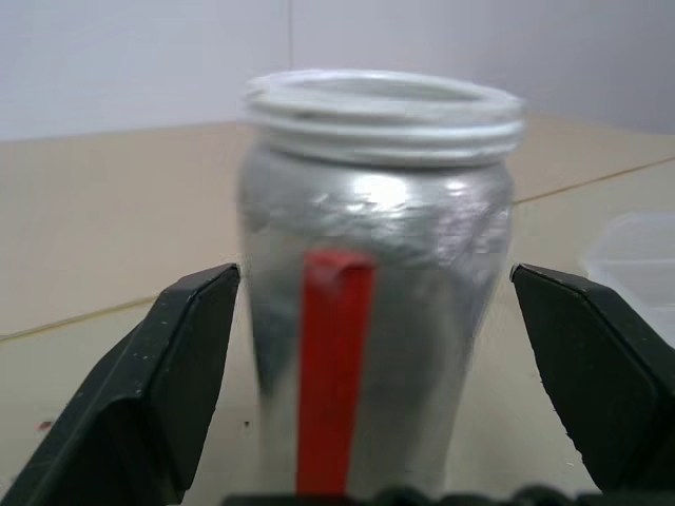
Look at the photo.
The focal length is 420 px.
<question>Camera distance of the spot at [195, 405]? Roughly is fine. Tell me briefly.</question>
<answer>Maybe 3 in.</answer>
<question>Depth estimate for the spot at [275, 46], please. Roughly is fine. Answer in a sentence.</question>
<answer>It's about 22 in away.</answer>
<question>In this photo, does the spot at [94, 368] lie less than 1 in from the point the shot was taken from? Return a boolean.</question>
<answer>false</answer>
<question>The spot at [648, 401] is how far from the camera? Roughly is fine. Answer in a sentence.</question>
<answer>I'd say 2 in.</answer>
